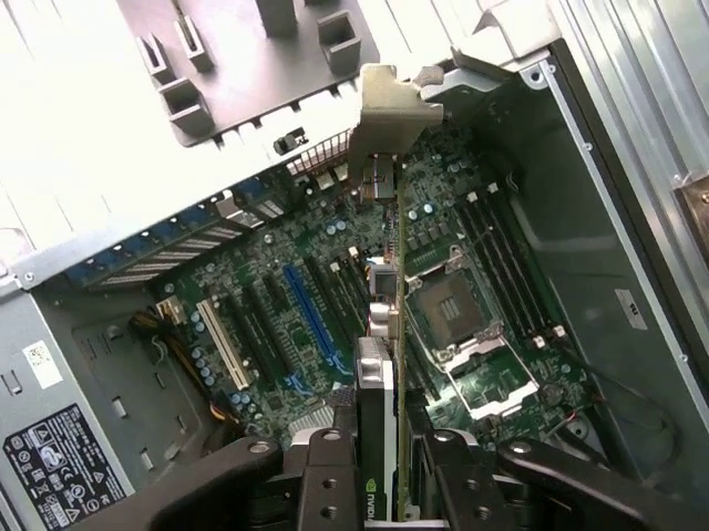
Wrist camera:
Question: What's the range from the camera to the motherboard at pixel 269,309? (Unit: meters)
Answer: 0.397 m.

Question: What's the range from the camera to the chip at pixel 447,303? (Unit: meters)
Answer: 0.399 m.

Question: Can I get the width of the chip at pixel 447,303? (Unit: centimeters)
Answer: Around 4.8 cm, I'd say.

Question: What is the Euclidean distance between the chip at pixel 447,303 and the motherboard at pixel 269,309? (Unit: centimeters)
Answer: Close to 16.1 cm.

